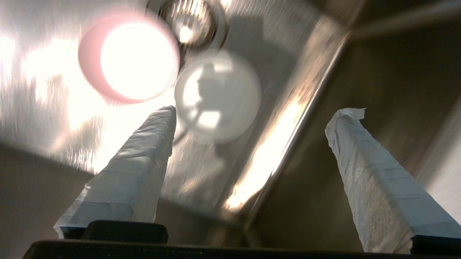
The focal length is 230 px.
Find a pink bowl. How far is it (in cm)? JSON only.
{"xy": [129, 57], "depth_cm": 33.2}
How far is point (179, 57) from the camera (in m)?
0.350
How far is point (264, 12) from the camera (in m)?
0.361
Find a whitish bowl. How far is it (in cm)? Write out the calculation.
Pixel: (218, 95)
Opposite edges: (194, 129), (244, 60)
Size in the image = sqrt((244 - 194)**2 + (129 - 60)**2) = 85 px
Real size ~ 13.7 cm
Depth = focal length * real size / size in the image = 230 * 13.7 / 85 = 37.1 cm
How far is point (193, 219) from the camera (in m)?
0.385
